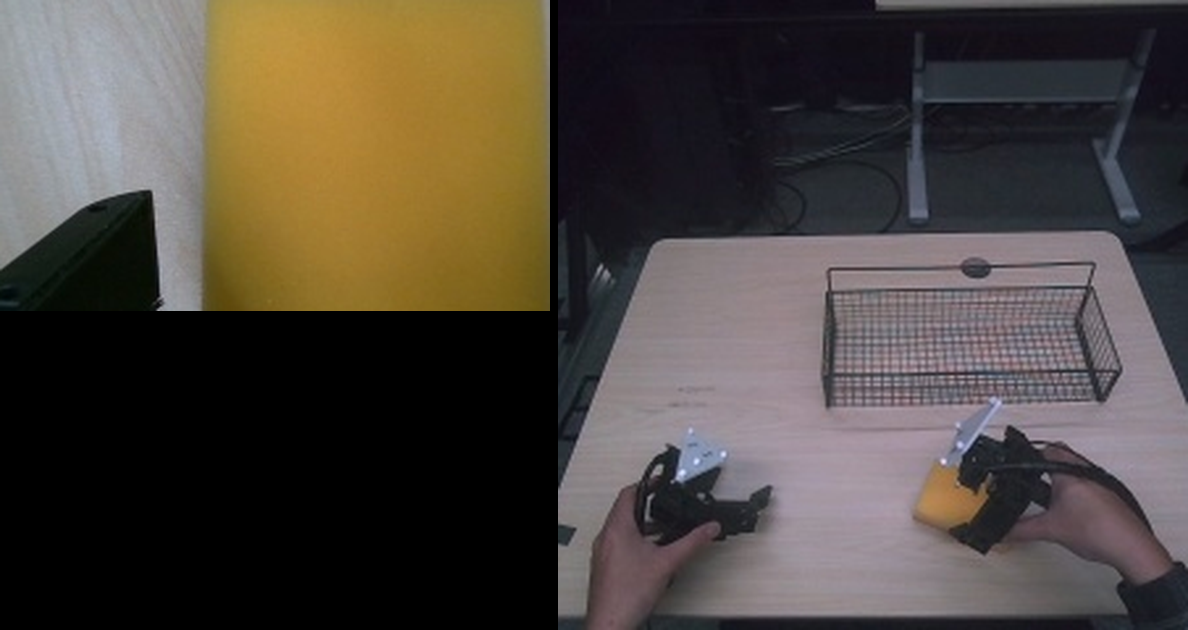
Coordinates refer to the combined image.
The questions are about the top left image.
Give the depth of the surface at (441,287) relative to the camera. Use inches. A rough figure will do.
4in

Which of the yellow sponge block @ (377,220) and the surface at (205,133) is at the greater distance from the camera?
The surface at (205,133)

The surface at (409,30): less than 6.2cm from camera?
No

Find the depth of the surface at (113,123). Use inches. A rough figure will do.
5in

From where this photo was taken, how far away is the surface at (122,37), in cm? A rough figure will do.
14cm

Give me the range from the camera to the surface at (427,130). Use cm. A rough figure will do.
10cm

